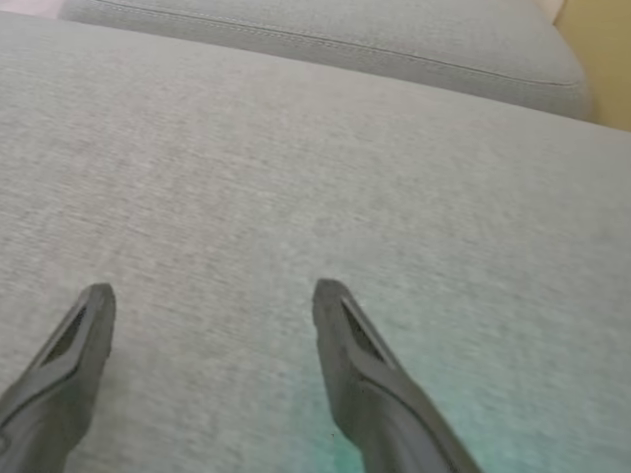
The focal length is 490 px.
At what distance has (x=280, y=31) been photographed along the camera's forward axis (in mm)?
470

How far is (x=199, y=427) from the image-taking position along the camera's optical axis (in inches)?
3.61

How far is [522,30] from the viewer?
555mm

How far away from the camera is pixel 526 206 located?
18.8 centimetres

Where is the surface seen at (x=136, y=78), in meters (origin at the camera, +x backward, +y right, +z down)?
(-0.204, -0.076, -0.069)

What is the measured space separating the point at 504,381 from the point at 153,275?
0.085 meters

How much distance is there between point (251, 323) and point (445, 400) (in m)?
0.045

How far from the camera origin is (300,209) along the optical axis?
0.500 ft

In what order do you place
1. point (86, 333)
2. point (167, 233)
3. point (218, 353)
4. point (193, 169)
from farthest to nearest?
1. point (193, 169)
2. point (167, 233)
3. point (218, 353)
4. point (86, 333)

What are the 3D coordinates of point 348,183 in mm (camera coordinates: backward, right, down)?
(-172, 10, -18)

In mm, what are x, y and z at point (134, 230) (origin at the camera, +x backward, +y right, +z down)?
(-127, -49, -2)

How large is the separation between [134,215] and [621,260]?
0.151m

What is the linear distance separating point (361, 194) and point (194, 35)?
37.4 centimetres

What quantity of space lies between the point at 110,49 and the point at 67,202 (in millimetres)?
131

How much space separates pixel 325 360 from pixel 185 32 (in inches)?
17.80

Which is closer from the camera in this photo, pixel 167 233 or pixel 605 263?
pixel 167 233

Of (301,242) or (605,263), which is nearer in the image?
(301,242)

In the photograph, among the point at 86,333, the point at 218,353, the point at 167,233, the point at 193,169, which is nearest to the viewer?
the point at 86,333

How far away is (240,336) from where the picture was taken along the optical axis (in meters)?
0.110

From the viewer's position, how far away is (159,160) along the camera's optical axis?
156mm

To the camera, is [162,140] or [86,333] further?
[162,140]

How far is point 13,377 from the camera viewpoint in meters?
0.088

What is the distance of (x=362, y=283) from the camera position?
13.4cm
